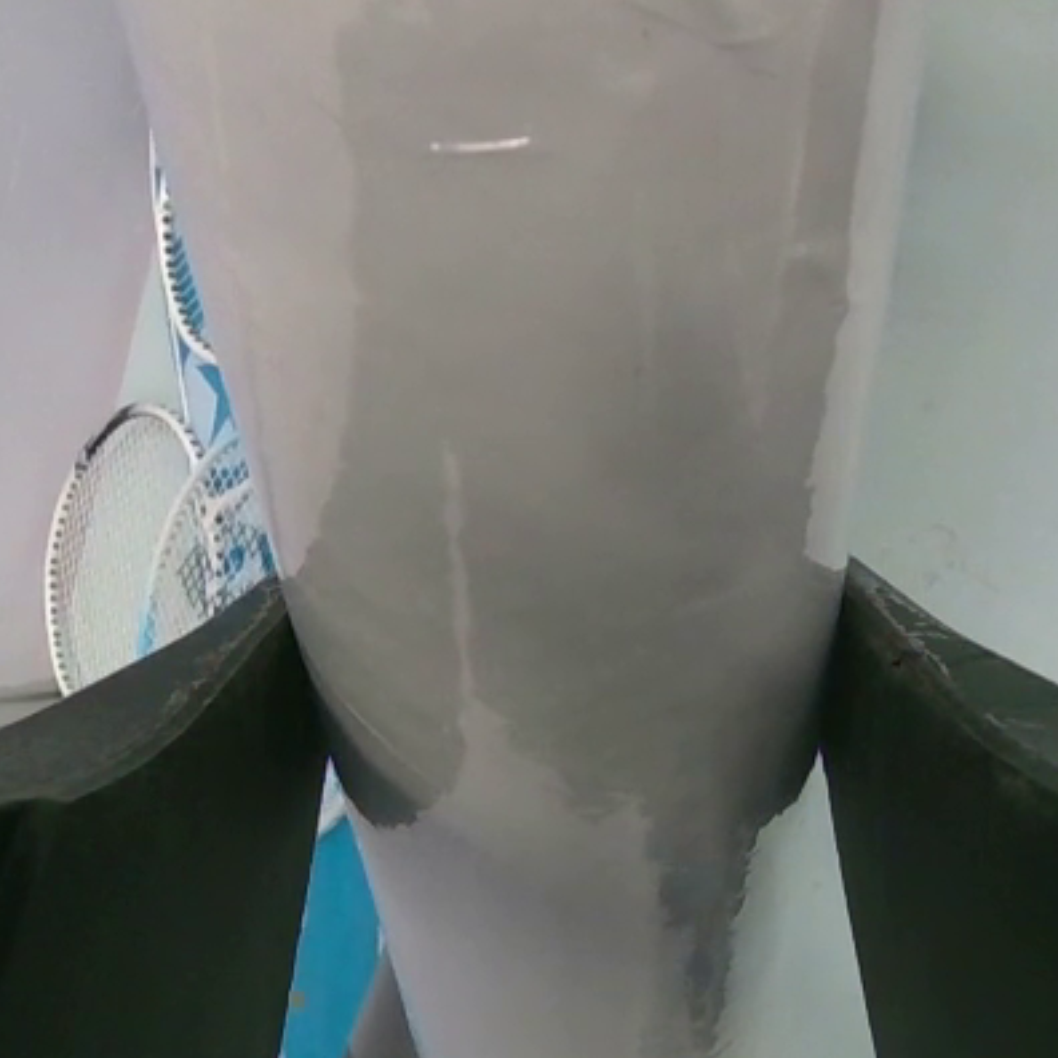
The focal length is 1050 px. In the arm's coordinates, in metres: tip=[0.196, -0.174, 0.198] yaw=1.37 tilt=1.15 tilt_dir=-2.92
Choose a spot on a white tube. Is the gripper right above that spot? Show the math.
White tube: pixel (514, 73)
Where the gripper would land: (1048, 557)
Gap right in the image ~ 0.056 m (as if seen from straight overhead; perspective puts the point's pixel left of the landing spot)
Gap up in the image ~ 0.033 m
Image right, in the arm's axes = (cos(yaw), sin(yaw)) = (cos(1.37), sin(1.37)) = (0.199, 0.980)
Image up, in the arm's axes = (-sin(yaw), cos(yaw)) = (-0.980, 0.199)
Move = gap right * image right + gap up * image up = 0.056 * (0.199, 0.980) + 0.033 * (-0.980, 0.199) = (-0.021, 0.061) m
Goal = tip + move = (0.196, -0.174) + (-0.021, 0.061) = (0.175, -0.113) m
Distance to move = sqrt((-0.021)**2 + 0.061**2) = 0.065 m
Lined up (within 0.02 m)? 0.065 >= 0.02, so no
